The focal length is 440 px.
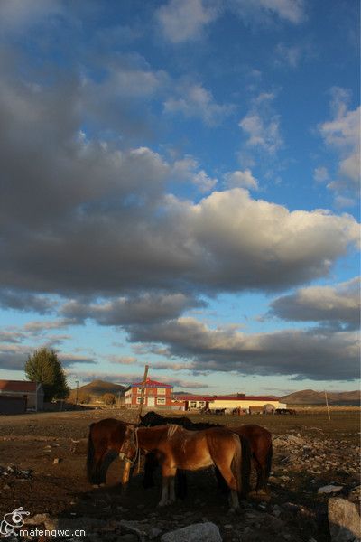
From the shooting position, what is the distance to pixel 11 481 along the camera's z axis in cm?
1059

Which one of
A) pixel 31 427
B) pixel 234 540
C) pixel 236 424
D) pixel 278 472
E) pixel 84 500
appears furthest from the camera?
pixel 236 424

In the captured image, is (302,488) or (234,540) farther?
(302,488)

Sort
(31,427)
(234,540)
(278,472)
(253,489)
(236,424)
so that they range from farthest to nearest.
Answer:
(236,424) → (31,427) → (278,472) → (253,489) → (234,540)

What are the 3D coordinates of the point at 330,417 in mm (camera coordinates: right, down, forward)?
(22189, 21656, 65500)

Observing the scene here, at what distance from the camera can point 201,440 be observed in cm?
944

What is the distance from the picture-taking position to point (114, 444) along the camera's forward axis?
11406mm

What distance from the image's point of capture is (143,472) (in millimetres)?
13039

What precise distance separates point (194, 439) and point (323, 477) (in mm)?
6452

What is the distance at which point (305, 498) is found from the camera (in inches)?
430

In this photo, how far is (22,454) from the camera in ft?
49.2

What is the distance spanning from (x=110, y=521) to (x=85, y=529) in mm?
556

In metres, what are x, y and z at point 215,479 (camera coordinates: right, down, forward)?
(0.99, 5.91, 12.59)

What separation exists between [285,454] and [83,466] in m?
9.27

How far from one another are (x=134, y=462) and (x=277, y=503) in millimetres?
3467

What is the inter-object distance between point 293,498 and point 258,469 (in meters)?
1.08

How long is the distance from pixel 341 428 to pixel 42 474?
109 feet

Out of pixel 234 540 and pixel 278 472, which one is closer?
pixel 234 540

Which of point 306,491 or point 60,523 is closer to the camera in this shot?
point 60,523

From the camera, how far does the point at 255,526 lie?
26.2 feet

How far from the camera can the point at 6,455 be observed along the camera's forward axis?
48.1 feet

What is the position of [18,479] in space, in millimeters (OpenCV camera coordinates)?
(-3980, 5111, 10898)

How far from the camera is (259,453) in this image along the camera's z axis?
11078mm
